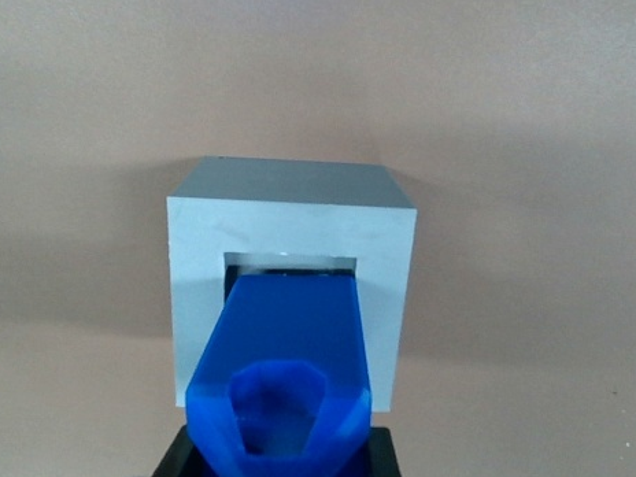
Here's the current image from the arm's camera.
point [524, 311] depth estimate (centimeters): 29.8
